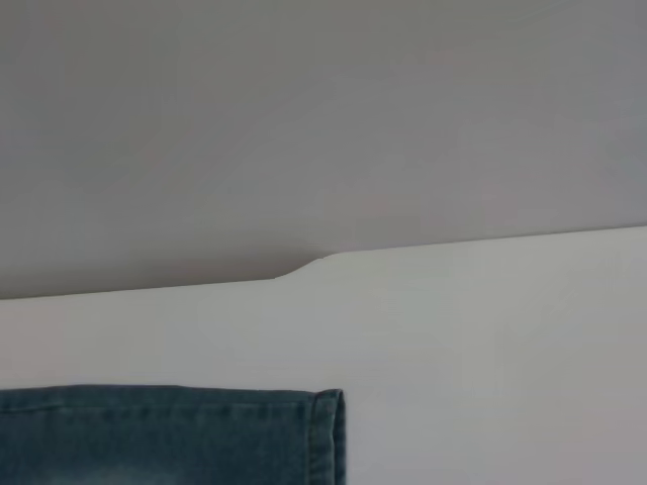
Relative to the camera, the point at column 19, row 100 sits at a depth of 0.387 metres.
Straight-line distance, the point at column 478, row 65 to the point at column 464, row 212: 0.131 metres.
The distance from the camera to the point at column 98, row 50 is 0.349 metres.
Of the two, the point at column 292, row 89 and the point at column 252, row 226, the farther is the point at column 252, row 226.
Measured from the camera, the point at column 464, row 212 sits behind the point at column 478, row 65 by 0.105 metres.
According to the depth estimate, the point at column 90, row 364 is 0.487 metres from the camera.
